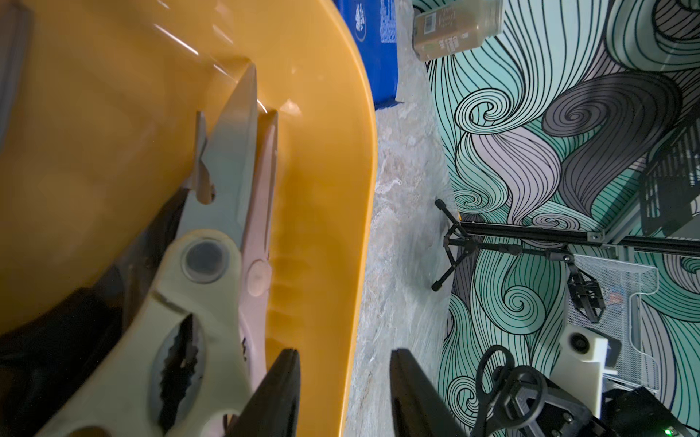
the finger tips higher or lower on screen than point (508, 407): higher
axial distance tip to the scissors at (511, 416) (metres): 0.08
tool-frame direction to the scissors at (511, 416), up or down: down
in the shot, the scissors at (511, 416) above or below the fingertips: below
